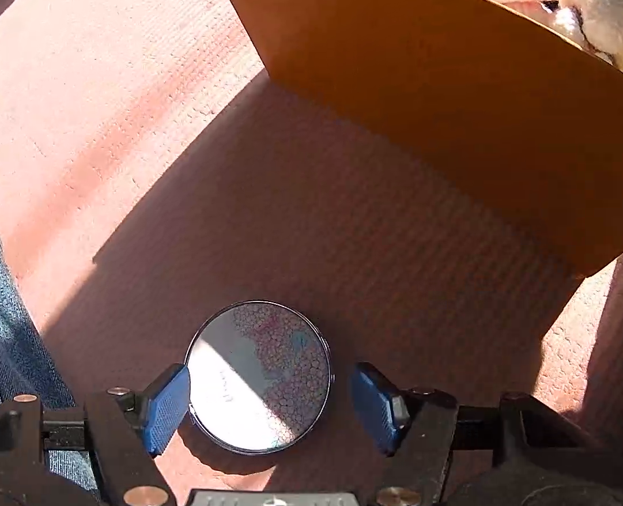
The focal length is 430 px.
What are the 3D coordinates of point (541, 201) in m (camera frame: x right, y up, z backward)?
(0.102, 0.023, -0.171)

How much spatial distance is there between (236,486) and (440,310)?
0.430 ft

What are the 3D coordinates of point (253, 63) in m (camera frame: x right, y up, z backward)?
(-0.037, 0.127, -0.267)

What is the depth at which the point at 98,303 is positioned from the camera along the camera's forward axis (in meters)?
0.234

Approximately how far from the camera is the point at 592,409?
0.530ft

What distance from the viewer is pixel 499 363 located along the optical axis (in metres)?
0.179

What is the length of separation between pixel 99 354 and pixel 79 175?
0.133 m

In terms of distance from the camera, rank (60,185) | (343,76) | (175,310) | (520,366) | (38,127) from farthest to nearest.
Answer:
(38,127) → (60,185) → (175,310) → (343,76) → (520,366)

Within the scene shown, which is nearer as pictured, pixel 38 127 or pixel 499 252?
pixel 499 252

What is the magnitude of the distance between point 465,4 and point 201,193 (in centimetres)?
17.8

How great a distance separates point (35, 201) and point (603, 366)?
0.379 m

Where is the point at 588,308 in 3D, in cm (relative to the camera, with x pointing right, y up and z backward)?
(13.6, -2.5, -17.8)

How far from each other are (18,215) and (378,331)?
0.280m

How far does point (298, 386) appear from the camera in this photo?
0.191 meters

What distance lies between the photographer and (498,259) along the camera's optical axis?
194 mm

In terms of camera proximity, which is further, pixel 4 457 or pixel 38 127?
pixel 38 127

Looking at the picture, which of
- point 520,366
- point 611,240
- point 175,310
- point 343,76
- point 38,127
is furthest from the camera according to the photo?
point 38,127

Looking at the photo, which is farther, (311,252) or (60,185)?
(60,185)

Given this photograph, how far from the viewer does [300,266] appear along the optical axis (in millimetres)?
215

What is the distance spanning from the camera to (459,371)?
0.182 m

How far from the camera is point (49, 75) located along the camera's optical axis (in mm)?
332

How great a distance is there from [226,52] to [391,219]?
0.172m

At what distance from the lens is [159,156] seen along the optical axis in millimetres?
259
